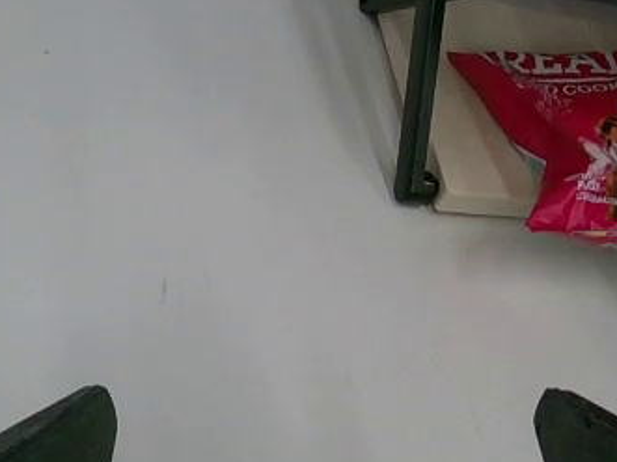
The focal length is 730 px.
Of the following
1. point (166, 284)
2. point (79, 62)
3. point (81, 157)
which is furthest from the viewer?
point (79, 62)

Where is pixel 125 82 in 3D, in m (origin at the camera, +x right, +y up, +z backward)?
(-0.131, 0.105, -0.543)

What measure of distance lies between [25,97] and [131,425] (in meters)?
0.244

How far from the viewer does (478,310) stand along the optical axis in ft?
1.687

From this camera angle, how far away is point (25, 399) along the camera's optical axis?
0.385 metres

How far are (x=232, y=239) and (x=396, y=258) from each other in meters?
0.118

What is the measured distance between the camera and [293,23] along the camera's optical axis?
642mm

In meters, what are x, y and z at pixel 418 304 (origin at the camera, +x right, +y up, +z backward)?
(0.077, -0.052, -0.502)

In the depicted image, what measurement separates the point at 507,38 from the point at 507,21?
2.6cm

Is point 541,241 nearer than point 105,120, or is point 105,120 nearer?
point 105,120

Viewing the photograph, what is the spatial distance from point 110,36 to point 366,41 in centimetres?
21.9

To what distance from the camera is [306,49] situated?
626mm

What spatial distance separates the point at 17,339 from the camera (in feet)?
1.327

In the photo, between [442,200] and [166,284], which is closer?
[166,284]

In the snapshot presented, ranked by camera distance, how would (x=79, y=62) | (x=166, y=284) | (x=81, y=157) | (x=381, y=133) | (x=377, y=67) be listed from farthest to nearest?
(x=377, y=67) > (x=381, y=133) > (x=79, y=62) > (x=81, y=157) > (x=166, y=284)

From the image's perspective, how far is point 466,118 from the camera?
1.952 ft

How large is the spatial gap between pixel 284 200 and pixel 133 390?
0.180 metres

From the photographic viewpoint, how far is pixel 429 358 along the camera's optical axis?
1.567 feet

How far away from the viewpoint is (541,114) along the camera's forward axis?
1.829 ft

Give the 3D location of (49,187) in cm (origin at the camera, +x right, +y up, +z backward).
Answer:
(-16.3, 2.6, -47.0)

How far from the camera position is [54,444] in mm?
115

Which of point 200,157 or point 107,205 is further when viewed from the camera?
point 200,157

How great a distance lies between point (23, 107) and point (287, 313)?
0.225 meters
